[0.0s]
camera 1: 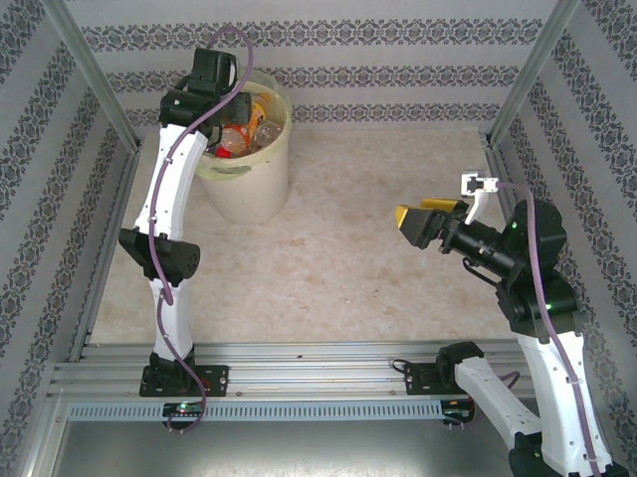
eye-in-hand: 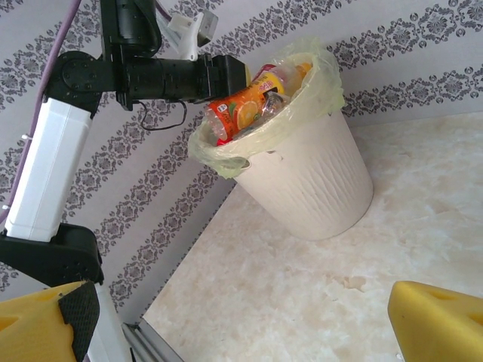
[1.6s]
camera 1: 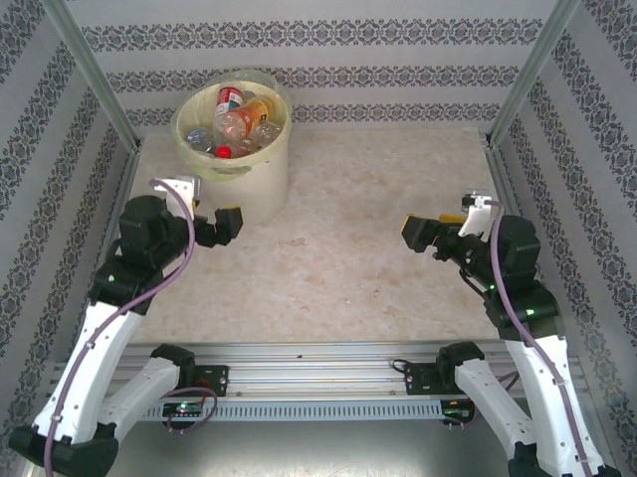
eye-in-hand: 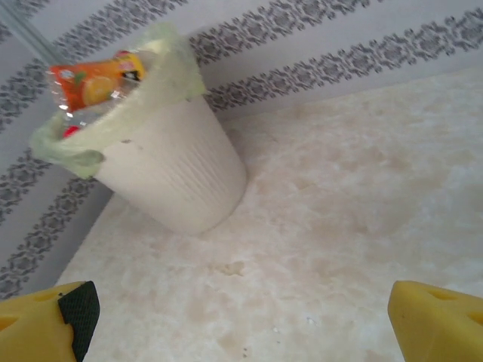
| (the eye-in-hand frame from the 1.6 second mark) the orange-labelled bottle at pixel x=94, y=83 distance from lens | 41 cm |
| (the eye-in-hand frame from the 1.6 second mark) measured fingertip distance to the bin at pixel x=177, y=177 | 41 cm |
